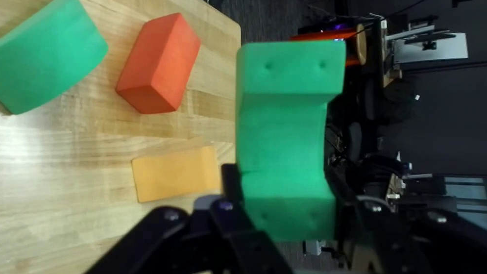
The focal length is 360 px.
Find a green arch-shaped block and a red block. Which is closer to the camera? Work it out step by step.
Green arch-shaped block: pixel (284, 129), depth ≈ 15.2 cm
Red block: pixel (159, 65), depth ≈ 26.5 cm
Depths: 15.2 < 26.5
Answer: green arch-shaped block
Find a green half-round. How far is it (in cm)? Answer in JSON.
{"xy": [39, 56], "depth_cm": 19.1}
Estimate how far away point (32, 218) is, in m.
0.220
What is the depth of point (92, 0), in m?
0.262
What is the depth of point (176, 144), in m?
0.338
